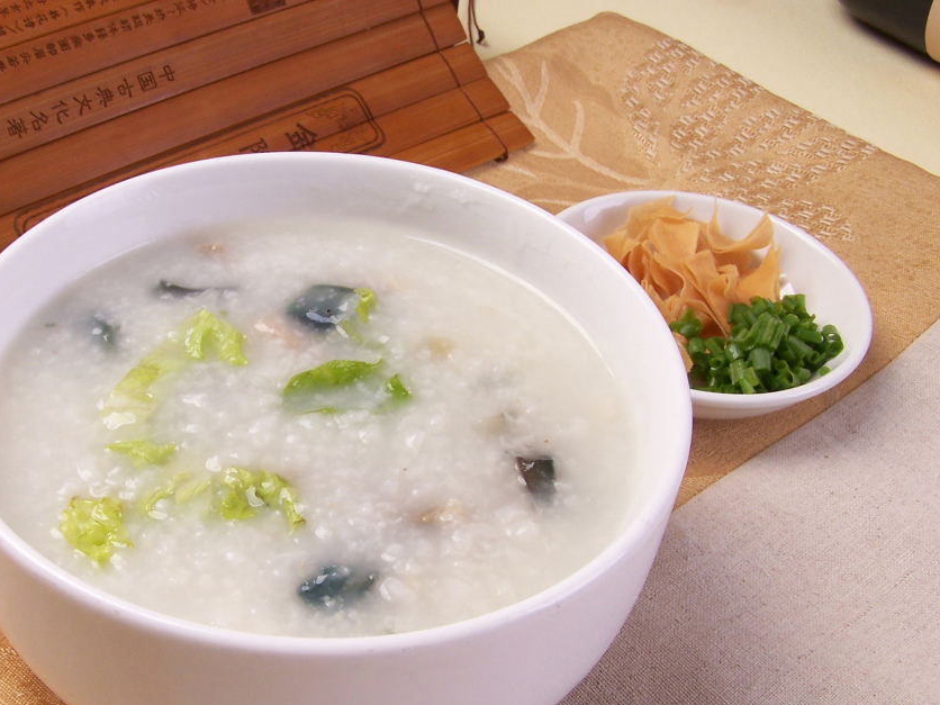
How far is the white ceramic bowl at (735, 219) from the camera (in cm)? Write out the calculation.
Edge pixels: (628, 190), (778, 411)
True size ≈ 7.8 cm
Size in pixels = √((778 - 628)² + (411 - 190)²) = 267 px
Focal length ≈ 1260 px
Depth = focal length × true size / size in pixels = 1260 × 7.8 / 267 = 36.8 cm
